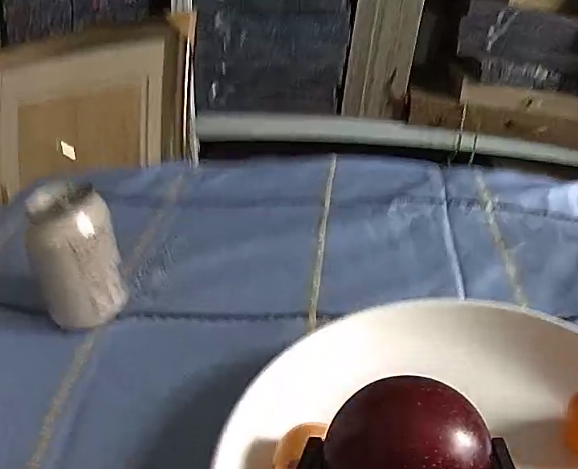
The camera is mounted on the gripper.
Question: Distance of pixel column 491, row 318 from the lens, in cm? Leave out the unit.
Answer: 28.3

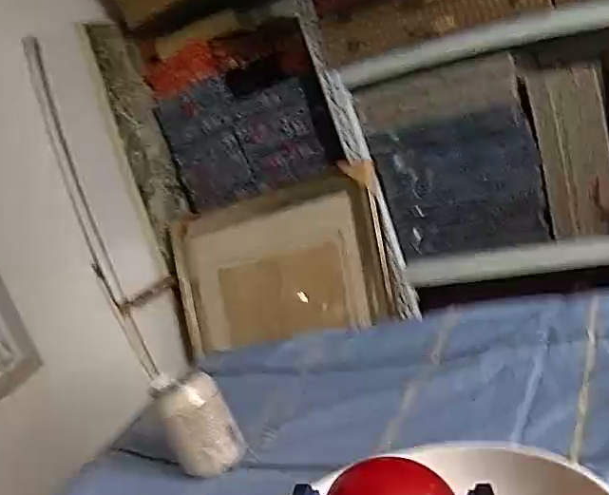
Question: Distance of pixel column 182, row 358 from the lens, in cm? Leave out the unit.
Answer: 174.3

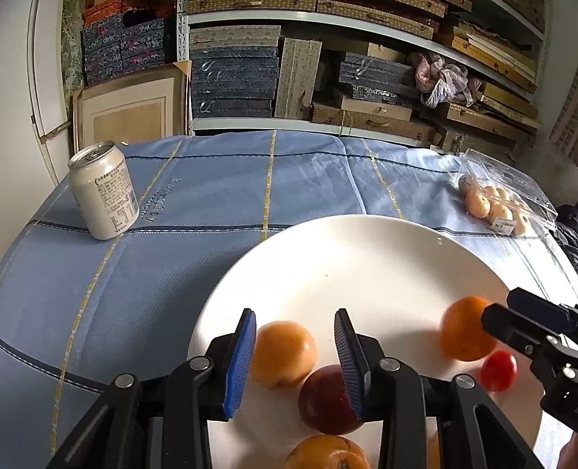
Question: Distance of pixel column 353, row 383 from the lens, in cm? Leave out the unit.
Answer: 7.4

